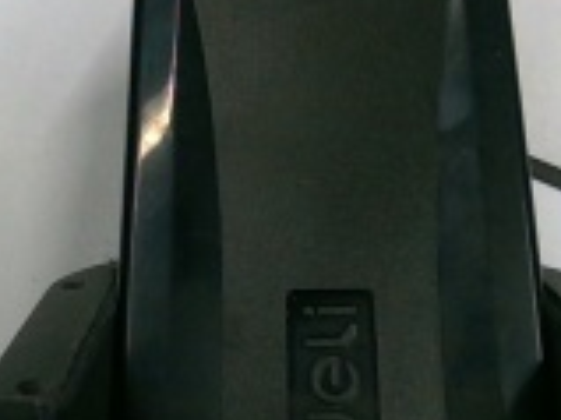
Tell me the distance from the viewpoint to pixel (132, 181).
8cm.
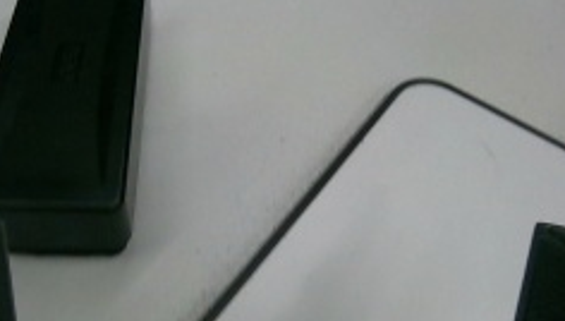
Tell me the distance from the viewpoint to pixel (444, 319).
17cm.
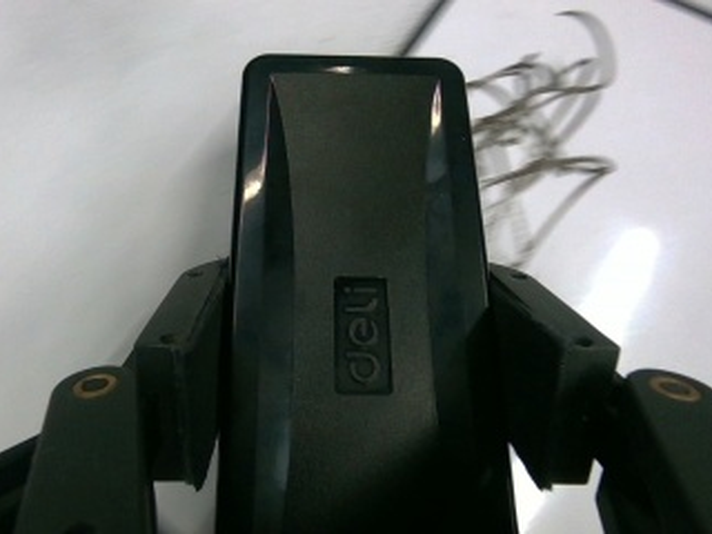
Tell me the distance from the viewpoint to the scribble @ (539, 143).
14cm.
